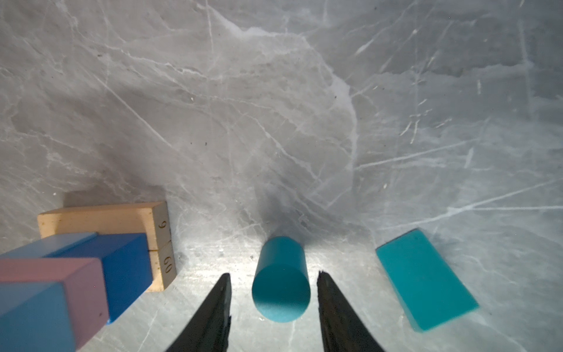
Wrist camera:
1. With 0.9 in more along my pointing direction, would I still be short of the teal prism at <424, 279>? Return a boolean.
False
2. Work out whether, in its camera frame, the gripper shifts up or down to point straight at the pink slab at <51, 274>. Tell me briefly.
Move the hand up.
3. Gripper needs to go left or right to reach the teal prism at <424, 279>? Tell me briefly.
That's right.
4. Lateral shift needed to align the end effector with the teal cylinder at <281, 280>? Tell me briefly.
0.2 in right to line up with the teal cylinder at <281, 280>.
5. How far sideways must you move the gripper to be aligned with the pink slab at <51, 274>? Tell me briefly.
Roughly 3.3 in left.
